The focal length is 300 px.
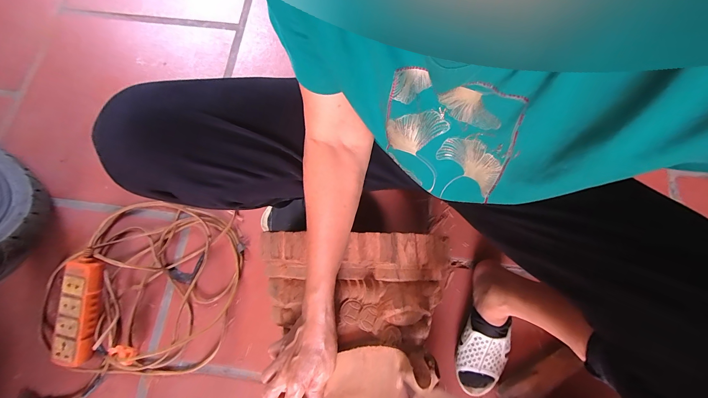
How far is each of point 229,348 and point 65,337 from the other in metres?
0.28

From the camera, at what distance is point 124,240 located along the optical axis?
64.4 cm

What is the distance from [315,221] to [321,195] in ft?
0.11

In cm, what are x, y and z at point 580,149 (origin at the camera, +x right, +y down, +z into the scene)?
(14.1, -3.1, 19.0)

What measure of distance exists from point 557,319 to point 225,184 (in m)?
0.41

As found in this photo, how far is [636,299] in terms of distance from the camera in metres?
0.29

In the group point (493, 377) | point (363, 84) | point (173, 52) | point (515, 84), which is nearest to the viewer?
point (515, 84)

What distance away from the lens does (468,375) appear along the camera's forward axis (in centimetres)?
54.9

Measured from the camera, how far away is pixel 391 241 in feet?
1.39

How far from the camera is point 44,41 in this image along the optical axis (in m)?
0.83

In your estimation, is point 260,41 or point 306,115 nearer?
point 306,115

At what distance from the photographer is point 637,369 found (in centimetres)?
26.5

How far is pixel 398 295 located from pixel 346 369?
0.12 m

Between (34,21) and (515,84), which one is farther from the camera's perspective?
(34,21)

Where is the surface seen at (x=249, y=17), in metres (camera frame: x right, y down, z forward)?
(-0.277, -0.483, 0.806)

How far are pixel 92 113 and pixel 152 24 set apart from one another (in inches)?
11.14

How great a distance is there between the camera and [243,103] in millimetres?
322

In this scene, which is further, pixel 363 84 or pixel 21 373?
pixel 21 373

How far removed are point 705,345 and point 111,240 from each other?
0.89 meters

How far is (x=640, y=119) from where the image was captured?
147 millimetres

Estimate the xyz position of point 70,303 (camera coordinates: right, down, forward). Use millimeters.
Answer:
(-512, 188, 547)

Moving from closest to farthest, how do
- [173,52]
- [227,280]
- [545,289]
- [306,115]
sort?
[306,115], [545,289], [227,280], [173,52]

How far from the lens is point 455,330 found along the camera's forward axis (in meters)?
0.59
